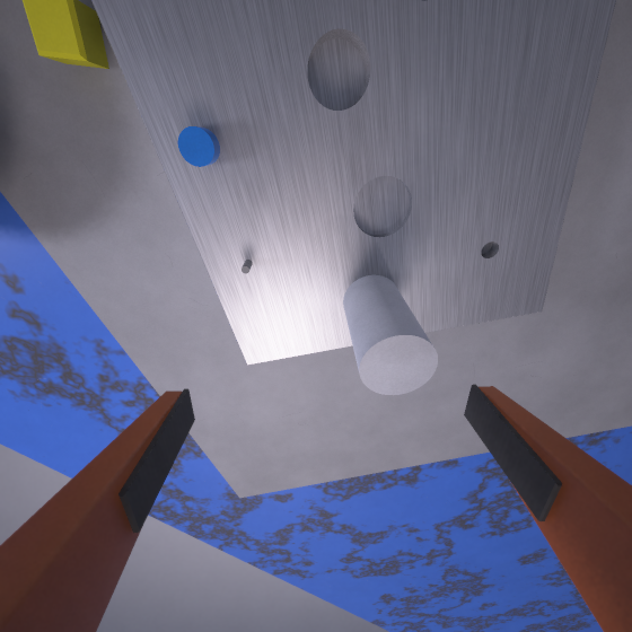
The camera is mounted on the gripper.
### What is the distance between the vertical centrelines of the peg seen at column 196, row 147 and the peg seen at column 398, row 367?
11.2 centimeters

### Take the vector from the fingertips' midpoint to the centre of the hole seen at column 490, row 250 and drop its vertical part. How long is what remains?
9.3 centimeters

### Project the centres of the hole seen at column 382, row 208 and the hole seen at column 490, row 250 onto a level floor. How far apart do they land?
6.4 centimeters

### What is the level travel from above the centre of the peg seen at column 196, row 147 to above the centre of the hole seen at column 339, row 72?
6.4 centimeters

